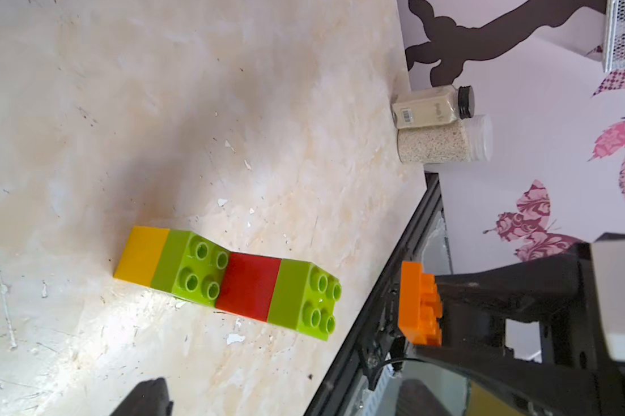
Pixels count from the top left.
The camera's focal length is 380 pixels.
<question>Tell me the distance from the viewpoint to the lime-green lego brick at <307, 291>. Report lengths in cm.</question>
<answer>about 19.0 cm</answer>
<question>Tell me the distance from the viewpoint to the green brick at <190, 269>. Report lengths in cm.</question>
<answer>about 20.2 cm</answer>
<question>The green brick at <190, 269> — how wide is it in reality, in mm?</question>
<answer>about 37 mm</answer>
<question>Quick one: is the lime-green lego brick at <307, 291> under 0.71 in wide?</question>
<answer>no</answer>
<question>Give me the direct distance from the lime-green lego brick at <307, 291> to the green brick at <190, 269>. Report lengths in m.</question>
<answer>about 0.063 m</answer>
